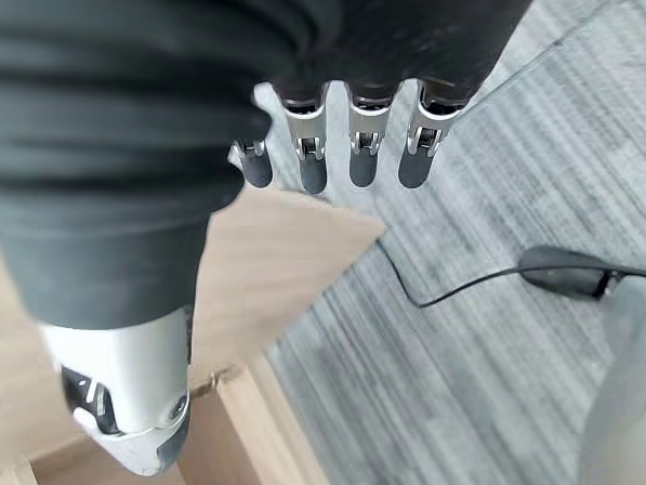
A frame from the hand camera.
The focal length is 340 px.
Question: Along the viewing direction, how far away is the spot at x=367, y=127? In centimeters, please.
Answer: 14.5 cm

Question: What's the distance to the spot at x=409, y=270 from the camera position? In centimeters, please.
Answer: 64.0 cm

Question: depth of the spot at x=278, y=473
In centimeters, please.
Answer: 69.2 cm

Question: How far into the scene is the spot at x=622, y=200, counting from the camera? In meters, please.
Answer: 0.515 m

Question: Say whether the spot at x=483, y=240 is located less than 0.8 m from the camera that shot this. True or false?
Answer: true

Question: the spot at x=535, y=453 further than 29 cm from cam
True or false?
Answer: true

